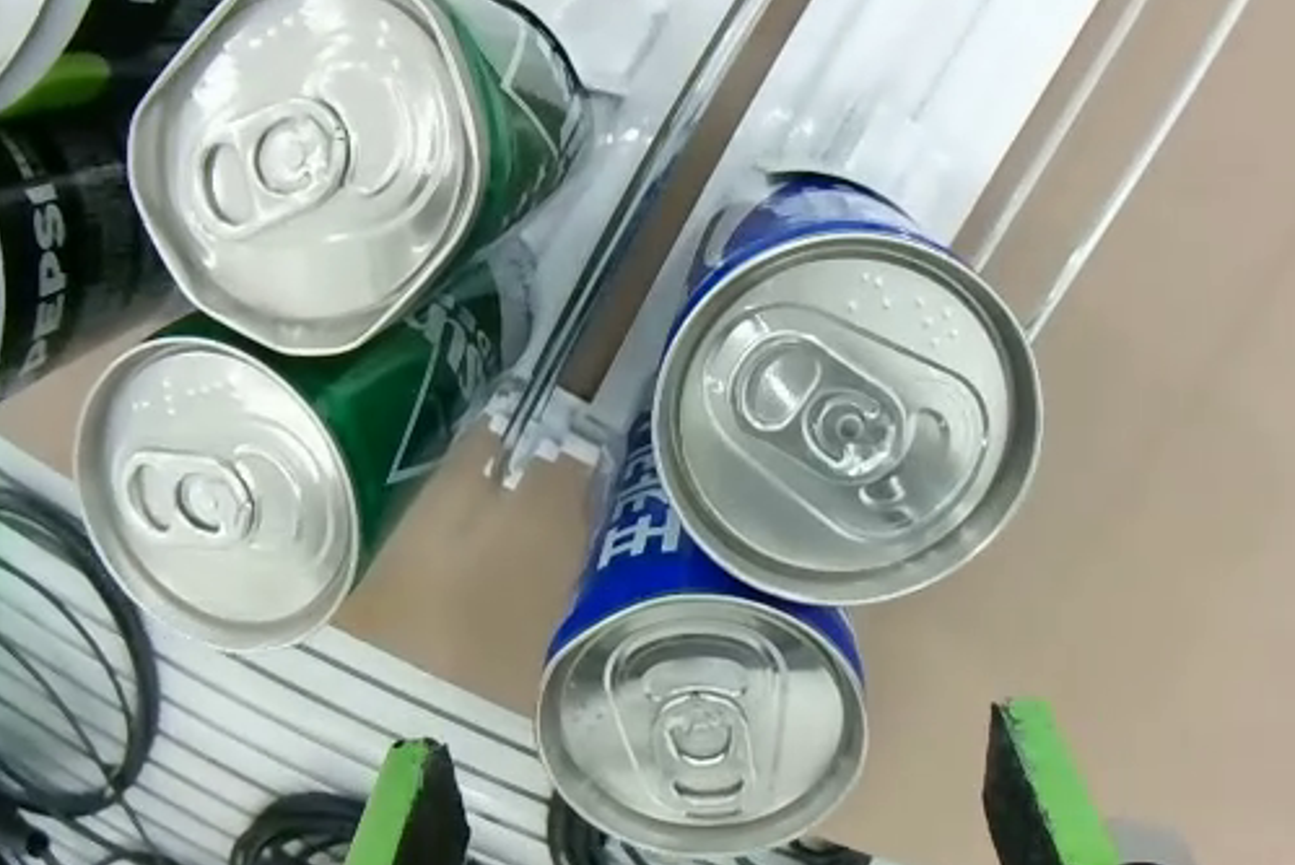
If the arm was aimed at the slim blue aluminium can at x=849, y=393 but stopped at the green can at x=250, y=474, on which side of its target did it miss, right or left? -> left
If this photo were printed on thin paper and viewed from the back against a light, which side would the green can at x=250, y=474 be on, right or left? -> right
